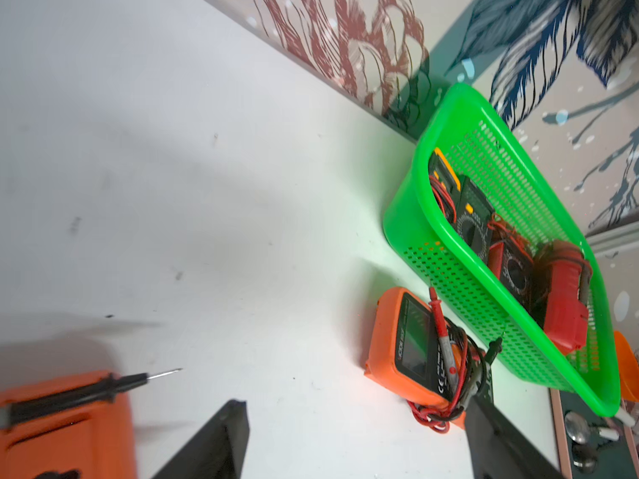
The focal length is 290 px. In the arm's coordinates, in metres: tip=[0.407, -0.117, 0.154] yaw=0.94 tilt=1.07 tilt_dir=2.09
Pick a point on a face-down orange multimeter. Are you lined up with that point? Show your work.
Face-down orange multimeter: pixel (45, 439)
Where the gripper would land if lowered straight down: (238, 405)
Error right in the image ≈ -0.087 m
Error up in the image ≈ -0.010 m
Image right, in the arm's axes = (cos(yaw), sin(yaw)) = (cos(0.94), sin(0.94)) = (0.590, 0.808)
Image up, in the arm's axes = (-sin(yaw), cos(yaw)) = (-0.808, 0.590)
Move = error right × image right + error up × image up = -0.087 × (0.590, 0.808) + (-0.010) × (-0.808, 0.590) = (-0.043, -0.076) m
Goal = tip + move = (0.407, -0.117) + (-0.043, -0.076) = (0.364, -0.193) m
Length of the move = √((-0.043)² + (-0.076)²) = 0.087 m
Lined up (within 0.02 m)? 0.087 ≥ 0.02, so no
